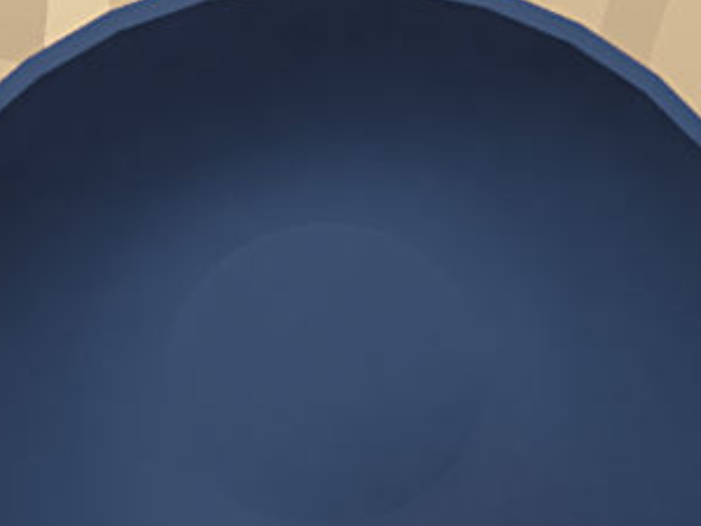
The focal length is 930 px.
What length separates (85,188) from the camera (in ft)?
0.53

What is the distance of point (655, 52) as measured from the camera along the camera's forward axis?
0.18 meters

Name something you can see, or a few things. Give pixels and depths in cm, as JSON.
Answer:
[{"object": "bowl", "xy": [323, 410], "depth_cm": 19.3}]

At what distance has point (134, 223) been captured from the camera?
0.17 meters

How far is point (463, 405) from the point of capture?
19.5 centimetres

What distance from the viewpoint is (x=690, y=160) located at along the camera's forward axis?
0.14m

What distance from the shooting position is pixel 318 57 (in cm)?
15.3
